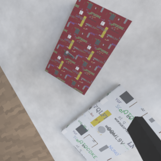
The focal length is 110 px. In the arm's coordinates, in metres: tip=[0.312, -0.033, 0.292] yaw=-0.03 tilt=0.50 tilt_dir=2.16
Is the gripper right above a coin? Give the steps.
Coin: pixel (101, 129)
Where the gripper would land: (87, 85)
Error right in the image ≈ 0.046 m
Error up in the image ≈ -0.118 m
Image right, in the arm's axes = (cos(yaw), sin(yaw)) = (cos(-0.03), sin(-0.03)) = (1.000, -0.030)
Image up, in the arm's axes = (-sin(yaw), cos(yaw)) = (0.030, 1.000)
Move = error right × image right + error up × image up = 0.046 × (1.000, -0.030) + (-0.118) × (0.030, 1.000) = (0.042, -0.119) m
Goal = tip + move = (0.312, -0.033) + (0.042, -0.119) = (0.354, -0.152) m
Length of the move = √(0.042² + (-0.119)²) = 0.126 m
Lined up (within 0.02 m)? 0.126 ≥ 0.02, so no
